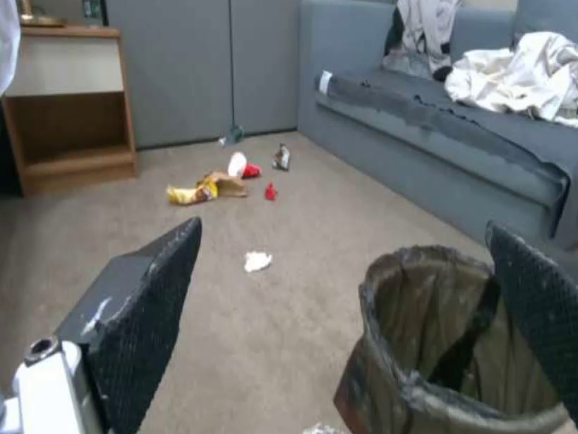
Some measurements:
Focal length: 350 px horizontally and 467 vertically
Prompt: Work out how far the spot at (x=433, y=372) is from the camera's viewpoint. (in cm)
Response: 53.8cm.

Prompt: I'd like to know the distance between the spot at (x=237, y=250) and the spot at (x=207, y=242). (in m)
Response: 0.099m.

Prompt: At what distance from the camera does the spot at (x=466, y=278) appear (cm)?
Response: 50.1cm.

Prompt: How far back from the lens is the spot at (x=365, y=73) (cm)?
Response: 166.1cm.

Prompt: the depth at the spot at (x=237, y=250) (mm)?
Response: 1024mm.

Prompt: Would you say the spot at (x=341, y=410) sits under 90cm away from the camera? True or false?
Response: True.

